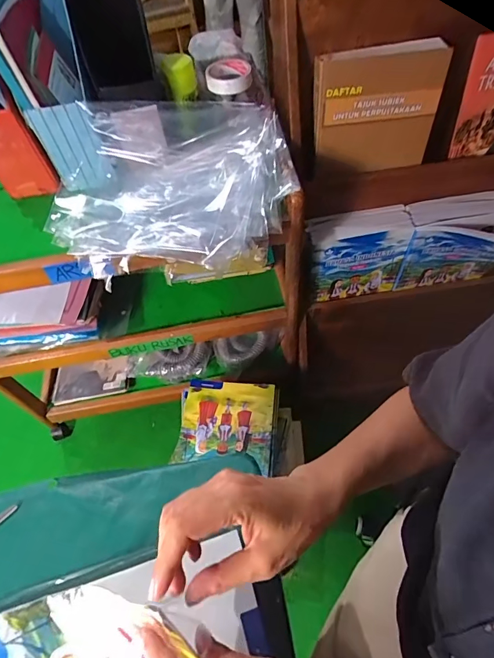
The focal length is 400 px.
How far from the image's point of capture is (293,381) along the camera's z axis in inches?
42.97

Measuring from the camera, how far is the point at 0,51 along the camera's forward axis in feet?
2.016

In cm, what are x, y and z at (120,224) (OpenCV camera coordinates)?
(-21.3, -17.7, 67.6)

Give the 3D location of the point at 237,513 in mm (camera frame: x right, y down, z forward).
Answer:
(-6, 118, 256)

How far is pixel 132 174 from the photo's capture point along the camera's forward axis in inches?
29.53

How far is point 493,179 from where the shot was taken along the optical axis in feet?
2.552

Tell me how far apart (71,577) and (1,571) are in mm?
76

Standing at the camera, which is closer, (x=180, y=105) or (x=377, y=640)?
(x=377, y=640)

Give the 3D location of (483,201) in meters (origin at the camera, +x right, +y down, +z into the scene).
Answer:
(0.468, -0.251, 0.790)

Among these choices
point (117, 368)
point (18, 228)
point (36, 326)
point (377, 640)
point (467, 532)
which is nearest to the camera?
point (467, 532)

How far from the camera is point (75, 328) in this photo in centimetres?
87.1

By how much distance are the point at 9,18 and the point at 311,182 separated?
1.874 ft

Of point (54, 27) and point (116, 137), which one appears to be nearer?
point (116, 137)

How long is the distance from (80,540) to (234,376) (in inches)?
30.04

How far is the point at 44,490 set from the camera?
417mm

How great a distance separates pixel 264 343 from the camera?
3.807ft

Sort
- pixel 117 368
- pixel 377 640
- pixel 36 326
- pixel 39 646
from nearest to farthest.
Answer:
pixel 39 646
pixel 377 640
pixel 36 326
pixel 117 368

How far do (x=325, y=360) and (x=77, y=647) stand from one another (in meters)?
0.814

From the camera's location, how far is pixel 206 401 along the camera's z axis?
3.098 feet

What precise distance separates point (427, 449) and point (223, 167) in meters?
0.558

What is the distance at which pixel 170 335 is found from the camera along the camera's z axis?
905 mm

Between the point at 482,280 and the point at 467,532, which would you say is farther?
the point at 482,280

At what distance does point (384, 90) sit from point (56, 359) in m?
0.844
